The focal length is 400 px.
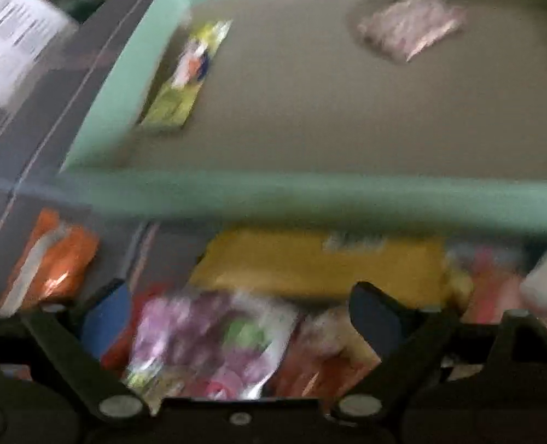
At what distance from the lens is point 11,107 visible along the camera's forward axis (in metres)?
0.475

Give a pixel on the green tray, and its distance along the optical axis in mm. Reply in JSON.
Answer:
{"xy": [360, 200], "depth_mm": 199}

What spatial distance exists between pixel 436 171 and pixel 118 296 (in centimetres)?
20.0

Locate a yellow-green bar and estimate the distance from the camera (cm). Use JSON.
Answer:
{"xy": [188, 80], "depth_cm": 30.8}

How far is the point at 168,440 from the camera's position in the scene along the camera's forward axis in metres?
0.050

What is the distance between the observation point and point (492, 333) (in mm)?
78

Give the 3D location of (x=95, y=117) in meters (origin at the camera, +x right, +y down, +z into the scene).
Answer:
(-0.128, -0.075, 0.266)

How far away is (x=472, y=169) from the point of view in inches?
9.15

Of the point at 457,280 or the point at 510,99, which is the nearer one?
the point at 457,280

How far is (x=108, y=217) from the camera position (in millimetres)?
285

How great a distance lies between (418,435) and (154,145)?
0.957ft

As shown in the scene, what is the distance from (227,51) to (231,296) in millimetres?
231

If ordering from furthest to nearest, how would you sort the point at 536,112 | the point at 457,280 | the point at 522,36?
the point at 522,36 → the point at 536,112 → the point at 457,280

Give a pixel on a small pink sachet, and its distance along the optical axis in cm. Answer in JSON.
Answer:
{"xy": [409, 25], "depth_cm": 29.0}

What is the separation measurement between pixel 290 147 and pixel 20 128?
1.010 feet

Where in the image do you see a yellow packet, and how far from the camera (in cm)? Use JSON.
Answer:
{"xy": [327, 263], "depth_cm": 21.2}

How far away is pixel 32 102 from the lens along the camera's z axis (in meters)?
0.392

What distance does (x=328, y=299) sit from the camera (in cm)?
20.3

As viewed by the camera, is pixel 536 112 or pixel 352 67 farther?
pixel 352 67

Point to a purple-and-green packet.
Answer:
(218, 337)

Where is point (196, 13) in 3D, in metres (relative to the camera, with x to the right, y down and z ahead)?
(-0.075, -0.210, 0.367)

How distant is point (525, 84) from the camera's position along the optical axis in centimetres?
25.1
